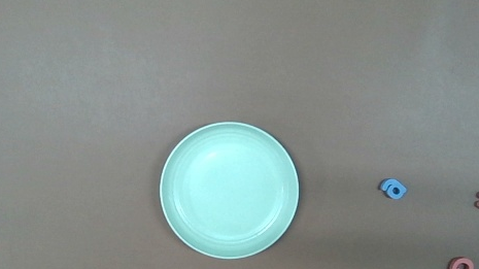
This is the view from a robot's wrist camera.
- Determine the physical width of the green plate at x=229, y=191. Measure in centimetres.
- about 20.1 cm
